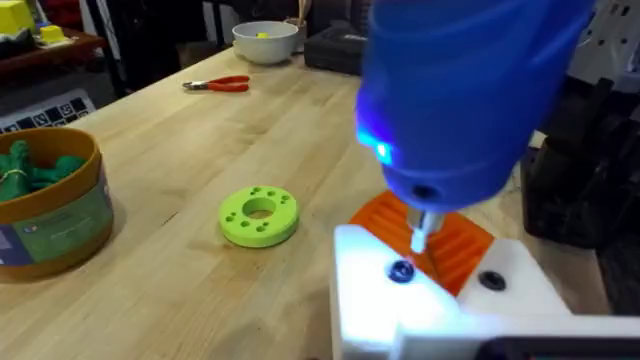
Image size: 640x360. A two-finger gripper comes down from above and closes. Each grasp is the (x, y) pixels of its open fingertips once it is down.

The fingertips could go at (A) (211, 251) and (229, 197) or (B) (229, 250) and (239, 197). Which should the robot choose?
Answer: B

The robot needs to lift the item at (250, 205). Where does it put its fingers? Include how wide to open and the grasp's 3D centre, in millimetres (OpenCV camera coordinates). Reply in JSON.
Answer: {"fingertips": [[260, 217], [263, 261]], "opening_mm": 68, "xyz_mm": [-59, 58, 392]}

